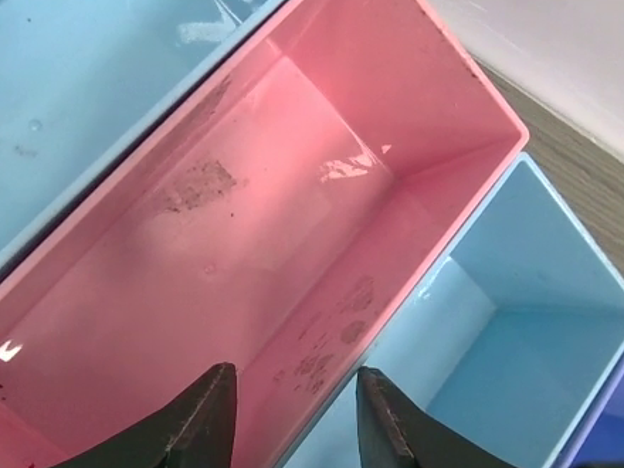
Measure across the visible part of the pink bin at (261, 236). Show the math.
Actual size ≈ 7.4 cm
Opposite edges: (103, 184), (320, 406)
Size in pixels = √((320 − 103)² + (406 − 184)²) = 310 px
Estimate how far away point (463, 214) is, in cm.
15.9
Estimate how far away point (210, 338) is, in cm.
19.8
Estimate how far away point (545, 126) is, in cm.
25.9
